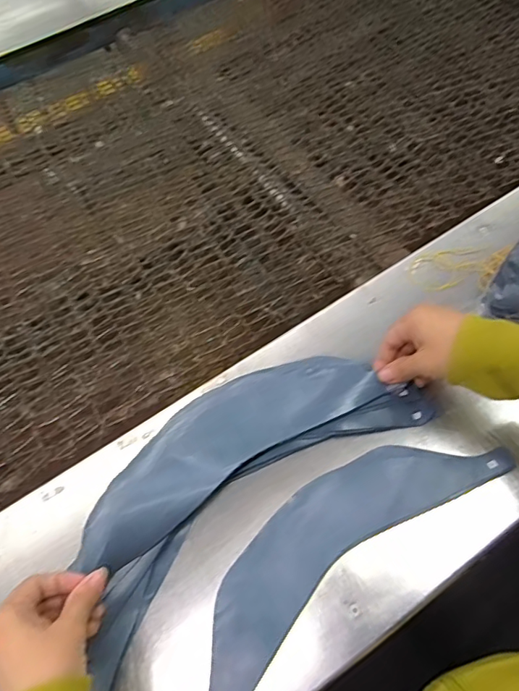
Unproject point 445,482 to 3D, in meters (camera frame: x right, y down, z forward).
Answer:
(0.158, 0.116, 0.413)

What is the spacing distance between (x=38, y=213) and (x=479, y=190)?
0.60m

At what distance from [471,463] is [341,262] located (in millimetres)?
268

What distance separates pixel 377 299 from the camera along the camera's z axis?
0.52 metres

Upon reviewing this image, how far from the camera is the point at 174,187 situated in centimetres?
67.6

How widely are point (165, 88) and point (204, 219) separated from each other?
29.8 centimetres

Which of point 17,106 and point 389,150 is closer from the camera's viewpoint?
point 389,150

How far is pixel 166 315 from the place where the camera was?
1.892 feet

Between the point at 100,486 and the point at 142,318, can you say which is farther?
the point at 142,318

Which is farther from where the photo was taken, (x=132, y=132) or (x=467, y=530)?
(x=132, y=132)

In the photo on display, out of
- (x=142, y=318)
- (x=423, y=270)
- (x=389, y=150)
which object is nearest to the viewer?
(x=423, y=270)

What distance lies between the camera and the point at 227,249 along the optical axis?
0.61m

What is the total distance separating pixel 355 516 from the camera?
15.83 inches

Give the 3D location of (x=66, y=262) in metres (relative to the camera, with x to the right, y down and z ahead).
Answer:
(-0.252, -0.109, 0.641)

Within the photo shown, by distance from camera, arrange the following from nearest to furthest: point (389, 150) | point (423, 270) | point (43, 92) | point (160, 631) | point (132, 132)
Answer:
point (160, 631) → point (423, 270) → point (389, 150) → point (132, 132) → point (43, 92)

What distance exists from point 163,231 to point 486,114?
0.50m

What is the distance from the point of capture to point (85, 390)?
1.765 feet

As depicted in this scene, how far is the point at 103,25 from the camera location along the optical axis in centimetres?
91.1

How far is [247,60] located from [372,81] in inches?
8.50

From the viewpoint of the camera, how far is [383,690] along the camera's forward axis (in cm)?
42.0

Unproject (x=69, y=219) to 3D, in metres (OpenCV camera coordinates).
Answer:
(-0.263, -0.175, 0.678)

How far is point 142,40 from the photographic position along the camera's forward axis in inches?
34.48

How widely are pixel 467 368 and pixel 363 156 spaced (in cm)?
41.1
